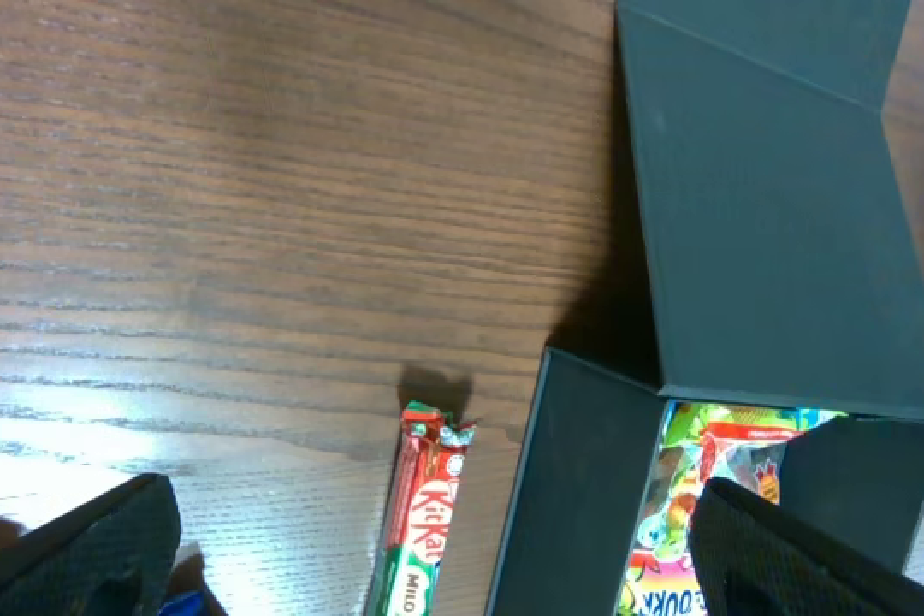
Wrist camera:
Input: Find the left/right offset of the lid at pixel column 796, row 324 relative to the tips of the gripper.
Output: Best guess: 16.3 cm to the right.
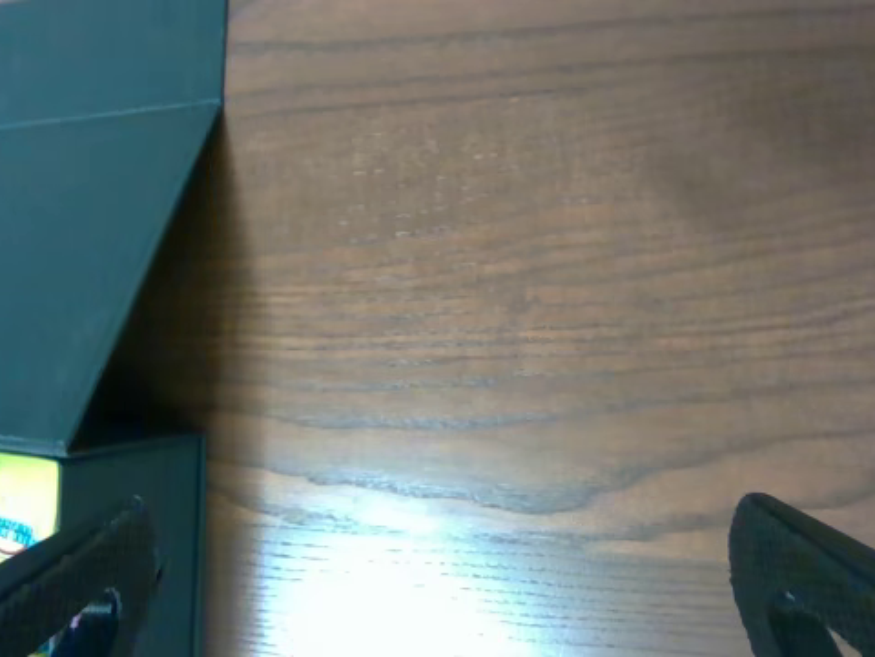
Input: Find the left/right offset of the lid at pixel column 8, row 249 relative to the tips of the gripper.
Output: Best guess: 20.9 cm to the left.
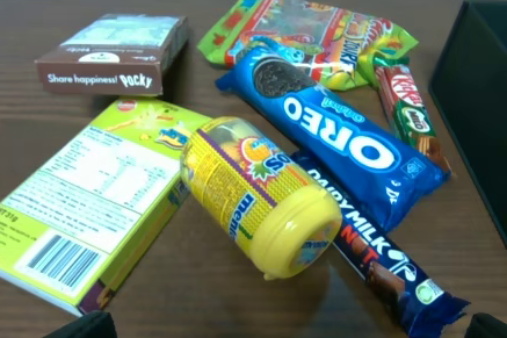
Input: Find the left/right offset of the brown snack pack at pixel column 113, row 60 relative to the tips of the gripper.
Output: Best guess: 11.3 cm to the left.
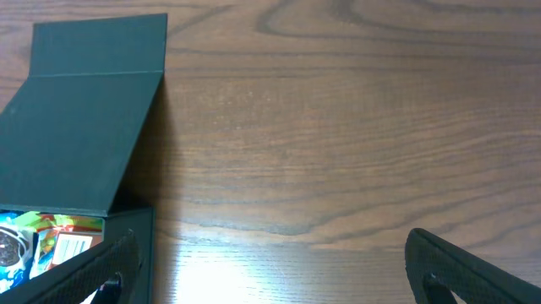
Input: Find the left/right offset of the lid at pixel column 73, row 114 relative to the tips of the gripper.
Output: Best guess: 23.3 cm to the left.
